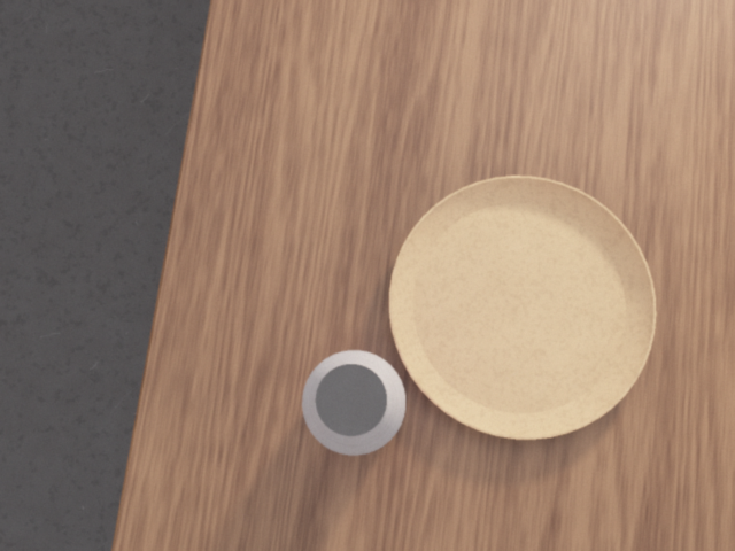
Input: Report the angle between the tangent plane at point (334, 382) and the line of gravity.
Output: 90 degrees
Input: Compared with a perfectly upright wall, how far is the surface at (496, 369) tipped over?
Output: 90 degrees
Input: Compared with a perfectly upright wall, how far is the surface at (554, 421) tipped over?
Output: 57 degrees
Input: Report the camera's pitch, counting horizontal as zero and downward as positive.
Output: 80 degrees
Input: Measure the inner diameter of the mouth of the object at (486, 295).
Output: 14.6 cm
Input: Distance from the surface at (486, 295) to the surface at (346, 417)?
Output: 15.5 cm
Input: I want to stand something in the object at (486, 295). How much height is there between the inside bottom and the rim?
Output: 1.0 cm
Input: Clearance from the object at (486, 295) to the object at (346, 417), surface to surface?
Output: 0.9 cm
